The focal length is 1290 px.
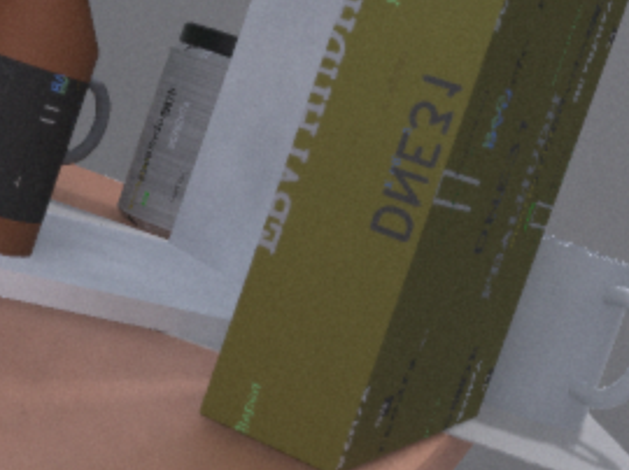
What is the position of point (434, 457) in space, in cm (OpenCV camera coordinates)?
(4.5, 8.5, 50.0)

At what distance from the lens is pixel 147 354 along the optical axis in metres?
0.490

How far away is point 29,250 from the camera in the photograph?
53.1 cm

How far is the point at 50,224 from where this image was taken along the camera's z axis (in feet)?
2.115

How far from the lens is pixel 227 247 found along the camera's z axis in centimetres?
68.9

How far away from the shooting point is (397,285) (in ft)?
1.326

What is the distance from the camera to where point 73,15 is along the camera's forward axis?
0.513 metres

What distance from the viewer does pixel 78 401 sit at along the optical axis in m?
0.393

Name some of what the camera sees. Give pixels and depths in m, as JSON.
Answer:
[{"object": "bottle", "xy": [10, 103], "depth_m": 0.503}]

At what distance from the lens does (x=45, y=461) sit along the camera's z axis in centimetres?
32.8
